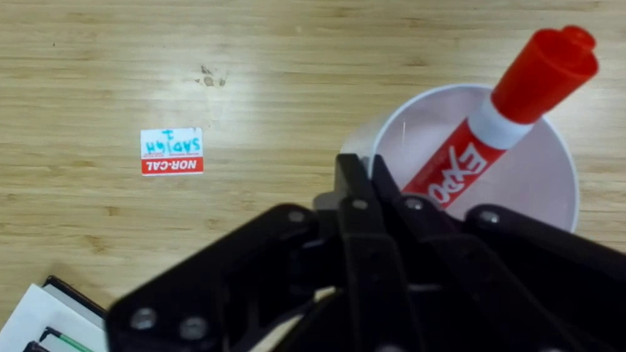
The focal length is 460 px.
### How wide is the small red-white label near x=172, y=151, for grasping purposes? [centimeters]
5.1

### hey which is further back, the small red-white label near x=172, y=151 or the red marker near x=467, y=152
small red-white label

